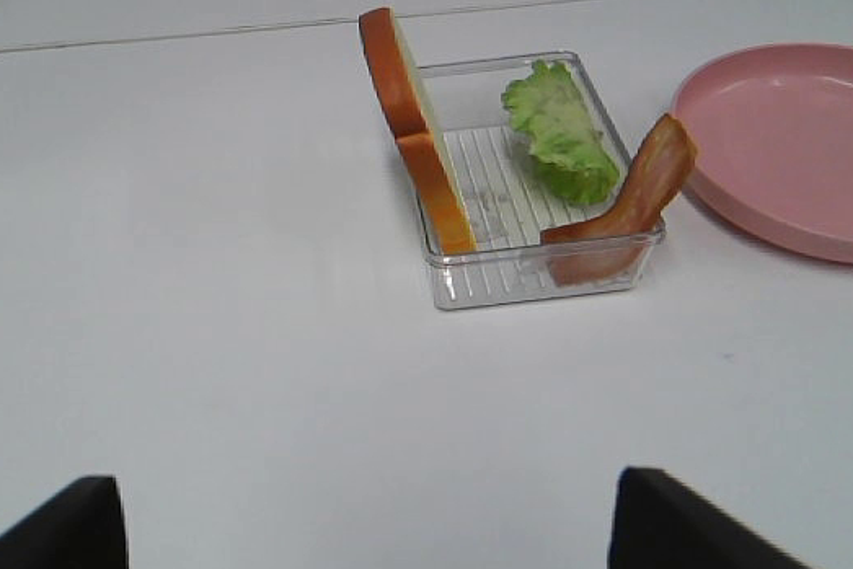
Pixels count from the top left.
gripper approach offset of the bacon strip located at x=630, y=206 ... 14.0 inches
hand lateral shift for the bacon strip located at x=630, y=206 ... right 6.2 inches
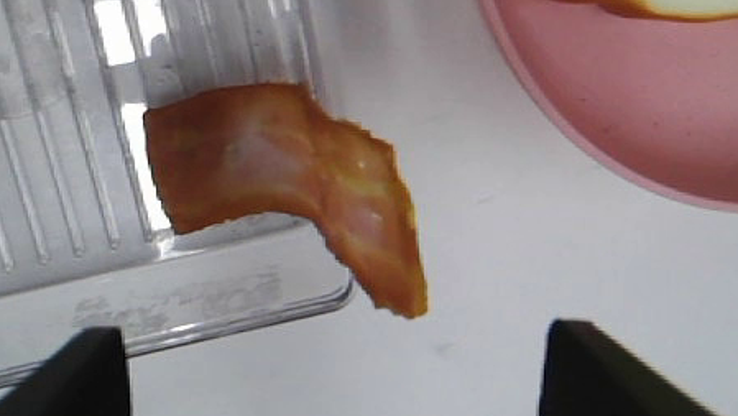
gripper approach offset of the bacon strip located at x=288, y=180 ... 5.0 inches
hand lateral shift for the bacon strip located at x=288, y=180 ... left 0.5 inches
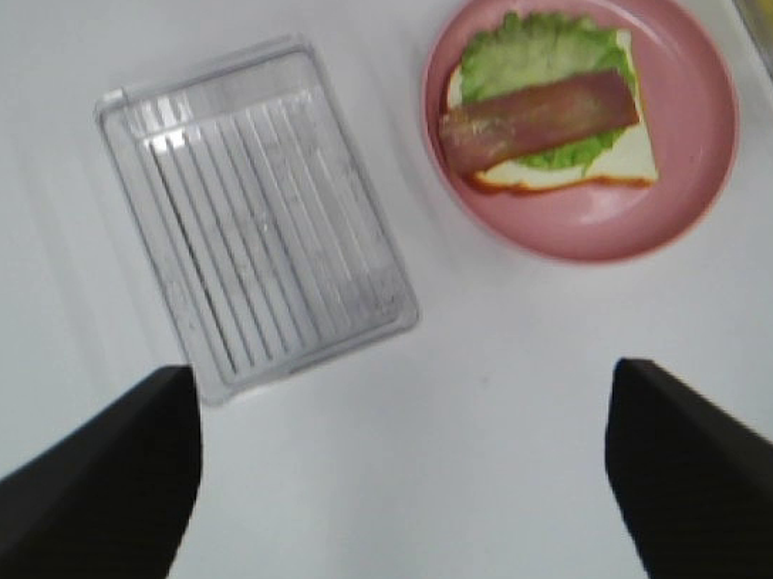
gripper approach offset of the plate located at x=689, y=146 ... 14.2 inches
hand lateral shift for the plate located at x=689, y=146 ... right 7.8 inches
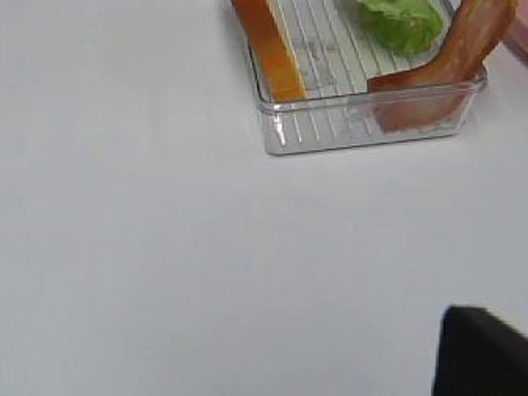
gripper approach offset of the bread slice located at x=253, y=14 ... 13.4 inches
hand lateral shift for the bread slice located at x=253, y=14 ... right 1.4 inches
